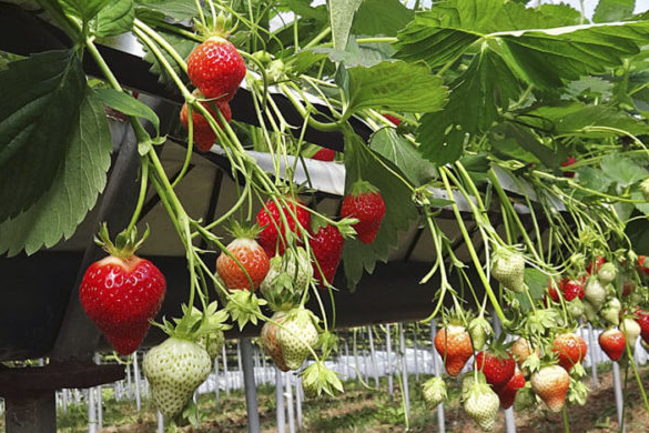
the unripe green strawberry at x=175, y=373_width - 26 mm
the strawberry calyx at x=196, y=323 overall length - 30 mm
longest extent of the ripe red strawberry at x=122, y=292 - 51 mm
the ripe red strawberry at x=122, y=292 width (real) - 36 mm
